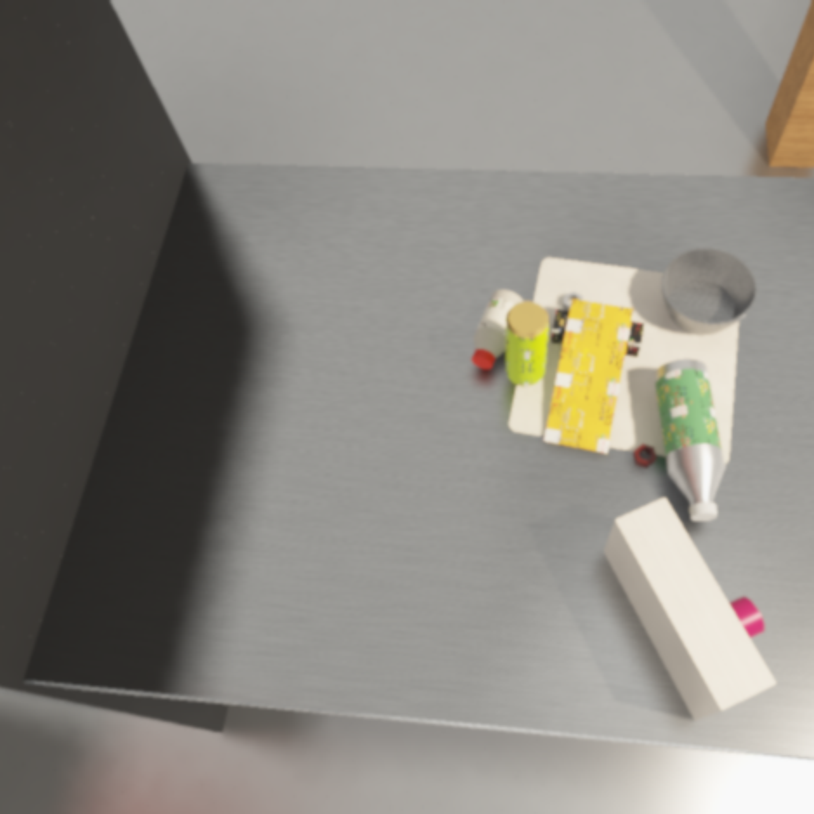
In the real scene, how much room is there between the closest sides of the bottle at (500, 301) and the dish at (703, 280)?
7.4 inches
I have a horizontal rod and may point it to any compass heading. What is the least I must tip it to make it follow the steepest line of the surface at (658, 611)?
89°
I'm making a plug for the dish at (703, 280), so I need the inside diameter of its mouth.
4.7 inches
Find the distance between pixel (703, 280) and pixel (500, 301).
11.8 inches
